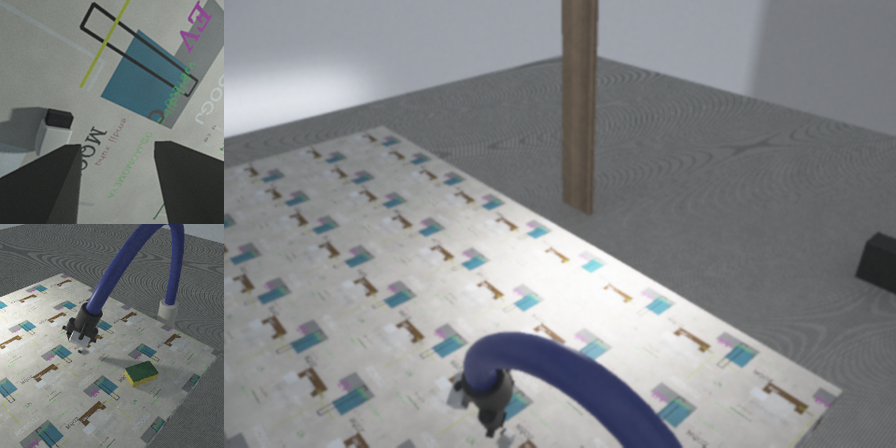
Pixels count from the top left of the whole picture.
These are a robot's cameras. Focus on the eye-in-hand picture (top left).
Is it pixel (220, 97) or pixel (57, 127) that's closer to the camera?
pixel (57, 127)

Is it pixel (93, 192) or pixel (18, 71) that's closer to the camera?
pixel (18, 71)

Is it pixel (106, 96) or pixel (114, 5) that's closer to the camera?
pixel (114, 5)

